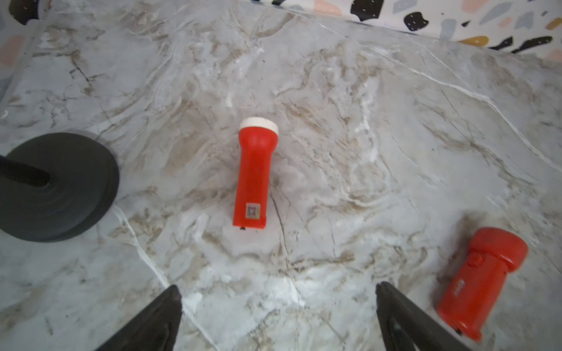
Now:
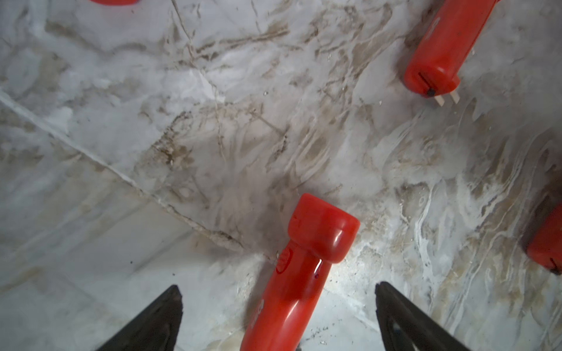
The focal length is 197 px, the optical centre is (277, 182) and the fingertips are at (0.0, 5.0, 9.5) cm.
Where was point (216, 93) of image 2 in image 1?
[299, 298]
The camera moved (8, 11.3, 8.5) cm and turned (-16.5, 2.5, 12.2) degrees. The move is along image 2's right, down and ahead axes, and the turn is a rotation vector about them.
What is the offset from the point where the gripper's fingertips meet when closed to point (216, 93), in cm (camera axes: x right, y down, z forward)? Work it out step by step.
Match in image 1: (299, 298)
Lens distortion: small, but non-square pixels can throw off triangulation
Depth by eye ≈ 15.7 cm
Right of the camera ≈ -4.9 cm
Down from the camera ≈ -6.7 cm
From the fingertips = (right, down, depth) - fingertips = (-4.9, -6.7, 15.7) - (0.0, 5.0, 9.5) = (-4.9, -11.7, 6.2) cm
Would the fingertips close on that exact spot? no
